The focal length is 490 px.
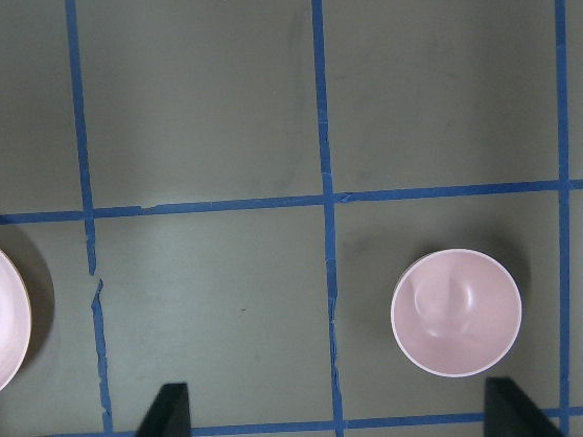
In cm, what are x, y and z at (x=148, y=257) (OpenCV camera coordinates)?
(-14.6, 4.0, 50.0)

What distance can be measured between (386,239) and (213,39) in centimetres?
26.3

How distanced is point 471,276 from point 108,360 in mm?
385

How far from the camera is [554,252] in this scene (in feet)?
1.614

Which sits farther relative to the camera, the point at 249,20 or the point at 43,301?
the point at 43,301

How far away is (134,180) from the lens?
0.493 m

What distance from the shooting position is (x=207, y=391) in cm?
51.4

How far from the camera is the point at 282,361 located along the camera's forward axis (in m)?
0.509

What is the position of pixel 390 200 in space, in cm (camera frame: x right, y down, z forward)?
(10.0, -1.9, 49.0)

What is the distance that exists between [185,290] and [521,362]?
359mm

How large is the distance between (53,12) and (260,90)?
217 mm

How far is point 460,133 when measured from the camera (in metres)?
0.481

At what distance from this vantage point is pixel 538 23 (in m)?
0.469

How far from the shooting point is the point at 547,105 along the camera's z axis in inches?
18.75

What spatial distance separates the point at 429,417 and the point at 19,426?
0.439 metres

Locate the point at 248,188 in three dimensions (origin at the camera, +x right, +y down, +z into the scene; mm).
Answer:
(-44, -30, 491)

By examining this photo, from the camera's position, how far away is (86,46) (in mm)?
480

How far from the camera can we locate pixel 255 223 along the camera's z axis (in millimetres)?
495

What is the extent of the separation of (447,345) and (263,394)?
0.648 feet

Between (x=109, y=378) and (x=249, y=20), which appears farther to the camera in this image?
(x=109, y=378)
